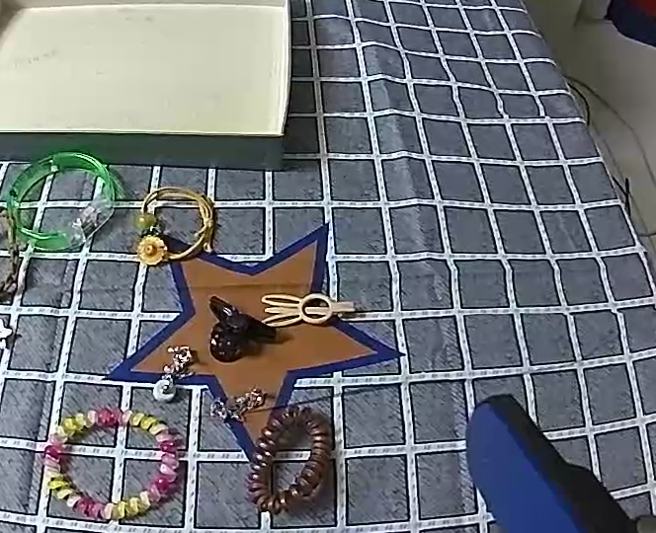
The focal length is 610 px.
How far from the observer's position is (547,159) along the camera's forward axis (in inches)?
18.12

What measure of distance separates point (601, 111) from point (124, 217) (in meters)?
1.343

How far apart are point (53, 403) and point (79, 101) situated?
0.250m

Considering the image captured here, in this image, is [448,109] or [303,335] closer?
[303,335]

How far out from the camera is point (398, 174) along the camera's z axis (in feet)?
1.419

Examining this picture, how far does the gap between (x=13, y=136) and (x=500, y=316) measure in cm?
35.5

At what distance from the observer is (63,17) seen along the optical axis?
0.501 meters

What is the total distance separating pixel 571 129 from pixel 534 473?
1.471 ft

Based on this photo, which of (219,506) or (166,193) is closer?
(219,506)

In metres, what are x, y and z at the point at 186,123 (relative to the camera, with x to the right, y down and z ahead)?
(-0.104, -0.107, 0.436)

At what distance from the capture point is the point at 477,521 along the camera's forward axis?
30.8cm

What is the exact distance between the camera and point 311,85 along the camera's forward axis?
475 mm

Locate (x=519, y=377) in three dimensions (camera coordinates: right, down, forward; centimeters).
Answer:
(11.9, 6.8, 35.6)

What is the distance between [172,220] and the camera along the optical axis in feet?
1.284

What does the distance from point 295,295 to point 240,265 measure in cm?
4.1

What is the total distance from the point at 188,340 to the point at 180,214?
92 mm

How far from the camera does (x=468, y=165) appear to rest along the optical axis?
44.6 cm

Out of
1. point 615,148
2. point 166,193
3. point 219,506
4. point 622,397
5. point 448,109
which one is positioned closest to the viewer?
point 219,506

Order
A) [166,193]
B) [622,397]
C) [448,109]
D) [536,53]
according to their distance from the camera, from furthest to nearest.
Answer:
[536,53] > [448,109] > [166,193] > [622,397]

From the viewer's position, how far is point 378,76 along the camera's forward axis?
486mm

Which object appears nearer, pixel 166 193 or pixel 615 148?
pixel 166 193

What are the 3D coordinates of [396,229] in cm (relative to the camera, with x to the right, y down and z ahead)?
(4.6, -2.4, 40.7)

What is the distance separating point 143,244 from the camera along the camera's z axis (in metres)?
0.373
